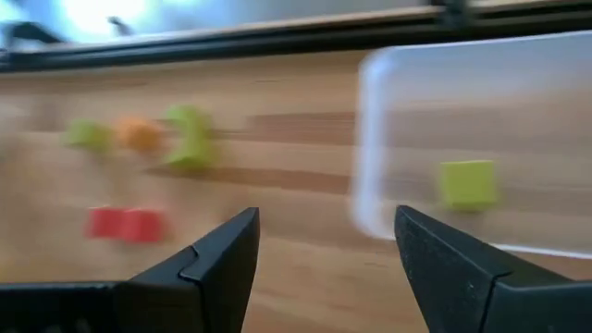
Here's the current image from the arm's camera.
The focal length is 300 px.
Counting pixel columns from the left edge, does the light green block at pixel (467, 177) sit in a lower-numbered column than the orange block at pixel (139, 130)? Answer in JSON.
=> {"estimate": "no"}
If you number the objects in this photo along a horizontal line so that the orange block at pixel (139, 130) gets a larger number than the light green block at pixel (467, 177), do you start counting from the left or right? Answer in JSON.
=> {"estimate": "right"}
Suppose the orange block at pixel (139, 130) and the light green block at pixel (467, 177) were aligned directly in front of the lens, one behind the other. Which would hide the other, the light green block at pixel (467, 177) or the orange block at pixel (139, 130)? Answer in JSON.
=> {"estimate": "the light green block"}
